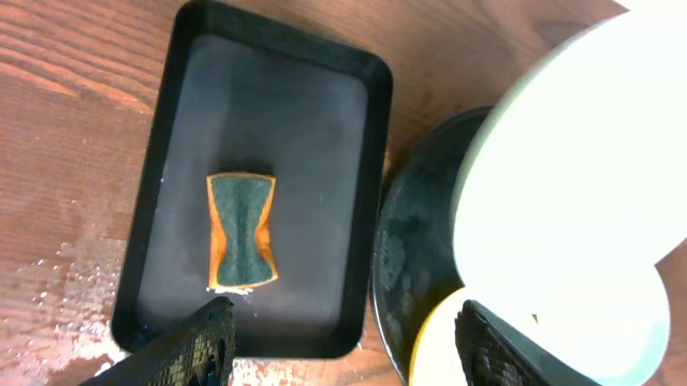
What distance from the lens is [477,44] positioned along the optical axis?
418 mm

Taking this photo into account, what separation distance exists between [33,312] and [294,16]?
1.063 ft

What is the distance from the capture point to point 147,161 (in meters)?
0.27

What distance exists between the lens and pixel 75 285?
0.26 metres

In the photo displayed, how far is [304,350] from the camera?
12.36 inches

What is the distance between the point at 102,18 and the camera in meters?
0.28

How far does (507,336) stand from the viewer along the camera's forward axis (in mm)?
71

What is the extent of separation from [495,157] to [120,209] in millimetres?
274

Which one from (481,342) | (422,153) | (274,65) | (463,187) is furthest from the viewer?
(422,153)

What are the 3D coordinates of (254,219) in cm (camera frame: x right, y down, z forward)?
(-7.3, 2.0, 28.1)

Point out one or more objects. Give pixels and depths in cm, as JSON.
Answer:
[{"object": "sponge", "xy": [242, 232], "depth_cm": 27.6}]

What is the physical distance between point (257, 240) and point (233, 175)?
0.06 m

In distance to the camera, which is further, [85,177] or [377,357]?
[377,357]

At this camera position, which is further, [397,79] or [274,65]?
[397,79]

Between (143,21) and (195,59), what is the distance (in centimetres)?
5.0

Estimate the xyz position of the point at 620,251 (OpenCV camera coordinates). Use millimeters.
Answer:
(185, 39, 232)

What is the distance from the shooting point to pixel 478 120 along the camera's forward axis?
39.4 centimetres

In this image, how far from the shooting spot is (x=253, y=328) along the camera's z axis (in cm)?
30.2
